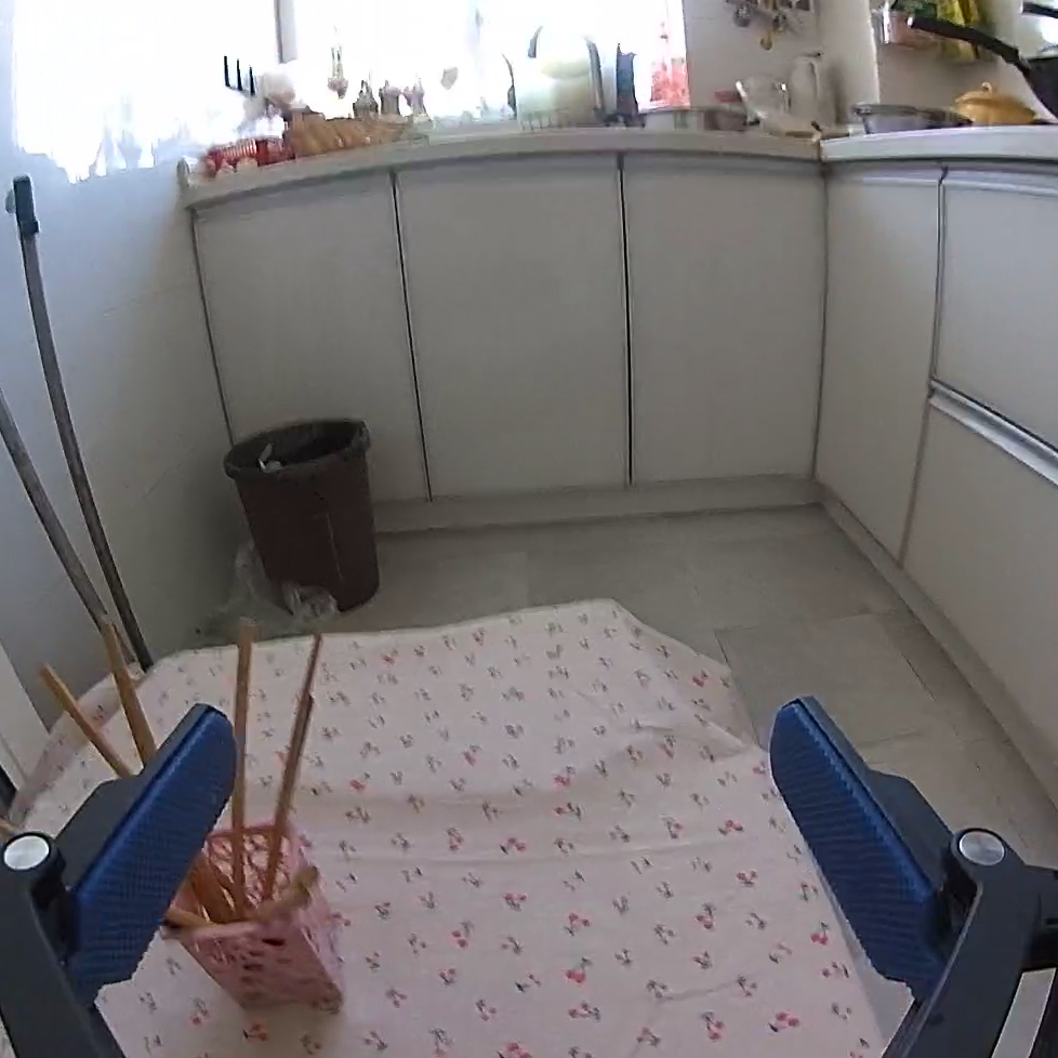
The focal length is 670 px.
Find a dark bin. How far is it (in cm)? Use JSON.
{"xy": [303, 490], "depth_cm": 102.6}
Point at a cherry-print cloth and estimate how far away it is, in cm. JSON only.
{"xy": [598, 979], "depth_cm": 32.1}
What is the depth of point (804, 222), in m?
1.08
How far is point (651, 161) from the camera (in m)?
1.05
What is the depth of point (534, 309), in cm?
117.3
